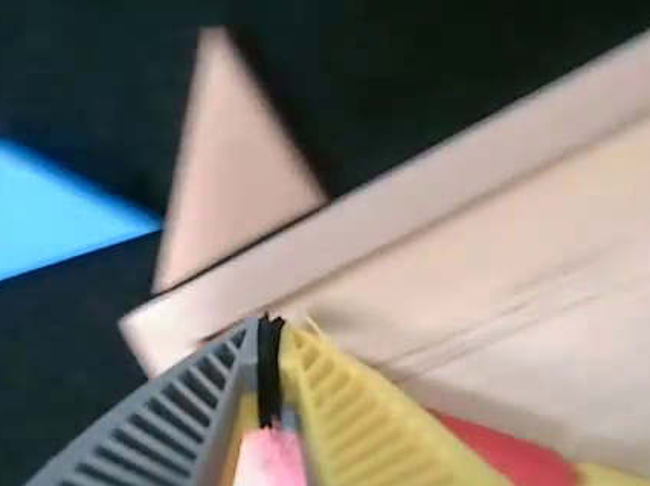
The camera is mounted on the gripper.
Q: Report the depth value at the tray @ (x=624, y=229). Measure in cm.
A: 11.6 centimeters
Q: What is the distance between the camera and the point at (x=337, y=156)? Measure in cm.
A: 11.7 centimeters
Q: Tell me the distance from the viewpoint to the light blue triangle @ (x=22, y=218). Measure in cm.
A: 11.6 centimeters
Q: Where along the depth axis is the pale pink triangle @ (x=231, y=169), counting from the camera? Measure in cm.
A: 11.2 centimeters
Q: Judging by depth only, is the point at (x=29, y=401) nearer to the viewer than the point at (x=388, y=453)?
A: no
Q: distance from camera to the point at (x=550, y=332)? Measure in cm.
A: 12.1 centimeters
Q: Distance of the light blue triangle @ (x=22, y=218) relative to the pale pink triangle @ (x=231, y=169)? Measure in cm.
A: 3.7 centimeters
